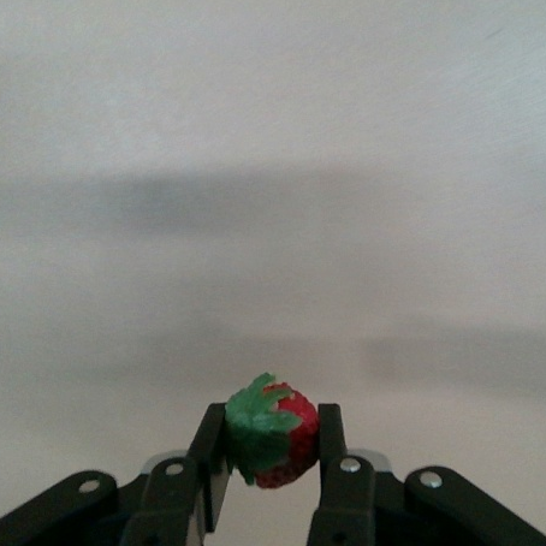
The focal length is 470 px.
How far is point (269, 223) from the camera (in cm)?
21.8
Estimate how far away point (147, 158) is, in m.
0.222
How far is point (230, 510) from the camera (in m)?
0.252
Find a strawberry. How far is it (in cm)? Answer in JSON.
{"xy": [268, 433], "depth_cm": 12.8}
